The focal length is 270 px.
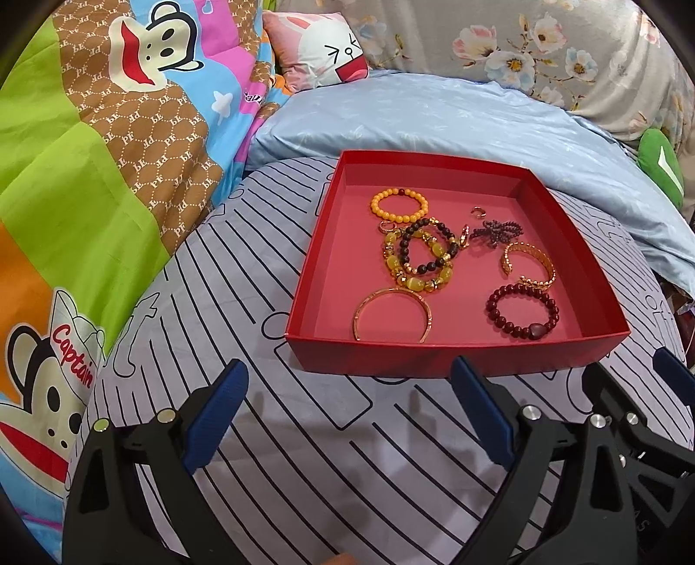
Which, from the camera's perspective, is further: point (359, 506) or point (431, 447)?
point (431, 447)

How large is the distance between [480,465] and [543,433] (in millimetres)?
105

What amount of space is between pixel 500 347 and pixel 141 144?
39.9 cm

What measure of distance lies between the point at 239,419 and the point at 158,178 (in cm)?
27.8

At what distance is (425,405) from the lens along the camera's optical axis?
6.03 inches

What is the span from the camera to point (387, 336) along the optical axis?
0.186 metres

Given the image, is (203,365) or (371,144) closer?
(203,365)

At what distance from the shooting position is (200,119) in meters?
0.279

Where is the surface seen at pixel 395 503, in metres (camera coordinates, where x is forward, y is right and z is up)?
(0.114, 0.029, -0.129)

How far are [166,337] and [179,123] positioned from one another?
27.6 centimetres

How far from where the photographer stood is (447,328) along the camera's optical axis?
0.186 m

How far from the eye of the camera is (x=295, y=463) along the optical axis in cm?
13.4

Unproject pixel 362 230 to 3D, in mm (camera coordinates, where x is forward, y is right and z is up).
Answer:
(261, 15, 51)

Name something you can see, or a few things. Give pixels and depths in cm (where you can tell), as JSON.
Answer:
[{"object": "gold chain cuff", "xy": [530, 264]}, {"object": "dark red bead bracelet", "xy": [523, 312]}, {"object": "blue quilt", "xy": [434, 122], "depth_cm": 41.0}, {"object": "pink pillow", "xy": [322, 47]}, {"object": "orange bead bracelet", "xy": [398, 203]}, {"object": "red tray", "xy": [454, 351]}]

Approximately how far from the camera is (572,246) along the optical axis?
0.189 meters

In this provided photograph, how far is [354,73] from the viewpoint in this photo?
0.733 m

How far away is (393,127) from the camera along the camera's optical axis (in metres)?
0.378

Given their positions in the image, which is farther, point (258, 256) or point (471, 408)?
point (258, 256)
